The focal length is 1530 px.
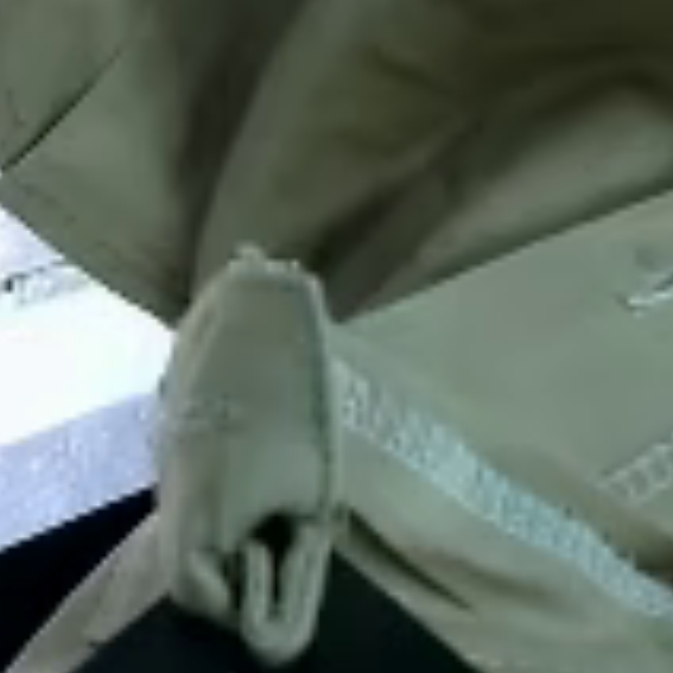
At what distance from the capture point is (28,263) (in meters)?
0.330

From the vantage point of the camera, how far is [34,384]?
1.115 ft

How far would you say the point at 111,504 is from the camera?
364 mm

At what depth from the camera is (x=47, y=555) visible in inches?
14.13

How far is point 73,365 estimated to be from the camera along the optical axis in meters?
0.343
